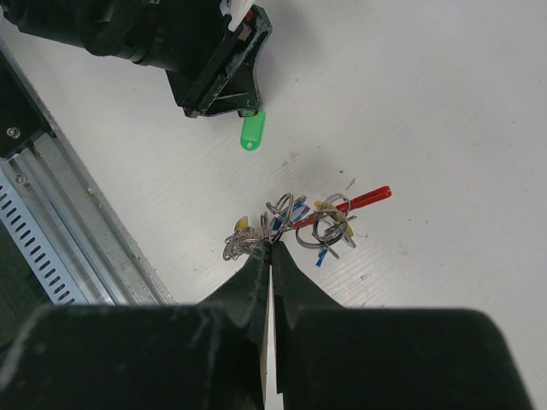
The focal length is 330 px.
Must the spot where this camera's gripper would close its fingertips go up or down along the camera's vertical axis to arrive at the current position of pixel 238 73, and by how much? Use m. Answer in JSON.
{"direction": "up", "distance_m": 0.133}

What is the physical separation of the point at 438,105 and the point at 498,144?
7.1cm

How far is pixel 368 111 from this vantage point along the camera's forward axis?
13.72 inches

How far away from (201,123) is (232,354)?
1.169 feet

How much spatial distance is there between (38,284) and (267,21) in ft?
1.28

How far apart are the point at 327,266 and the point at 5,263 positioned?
385 mm

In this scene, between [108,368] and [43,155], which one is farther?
[43,155]

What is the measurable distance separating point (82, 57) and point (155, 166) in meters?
0.16

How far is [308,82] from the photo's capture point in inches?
14.03

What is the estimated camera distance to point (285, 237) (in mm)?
356

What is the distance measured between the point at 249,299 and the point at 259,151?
0.29 m

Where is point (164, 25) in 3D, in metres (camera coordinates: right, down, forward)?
(-0.072, -0.118, 0.214)

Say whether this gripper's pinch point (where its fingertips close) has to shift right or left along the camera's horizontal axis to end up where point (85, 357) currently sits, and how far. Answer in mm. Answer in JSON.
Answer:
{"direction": "left", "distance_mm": 16}

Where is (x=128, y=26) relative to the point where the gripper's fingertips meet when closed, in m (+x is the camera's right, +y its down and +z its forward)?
(-0.079, -0.117, 0.032)

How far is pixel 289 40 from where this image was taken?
0.36 m

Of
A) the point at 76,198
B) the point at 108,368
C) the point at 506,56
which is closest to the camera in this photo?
the point at 108,368

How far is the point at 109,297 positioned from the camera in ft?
1.25

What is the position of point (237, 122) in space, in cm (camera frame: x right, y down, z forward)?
(-4.1, -9.3, 36.5)

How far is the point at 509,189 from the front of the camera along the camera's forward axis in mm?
331

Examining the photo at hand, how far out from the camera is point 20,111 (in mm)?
390

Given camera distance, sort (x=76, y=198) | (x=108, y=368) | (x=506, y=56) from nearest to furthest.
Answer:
(x=108, y=368) < (x=506, y=56) < (x=76, y=198)

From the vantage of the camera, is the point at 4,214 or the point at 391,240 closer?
the point at 391,240

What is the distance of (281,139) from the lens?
359mm

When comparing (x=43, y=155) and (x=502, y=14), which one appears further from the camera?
(x=43, y=155)

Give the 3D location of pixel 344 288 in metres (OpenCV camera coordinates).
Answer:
(0.073, 0.085, 0.348)

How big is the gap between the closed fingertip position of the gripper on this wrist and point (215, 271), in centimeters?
23.1

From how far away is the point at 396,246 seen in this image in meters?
0.34
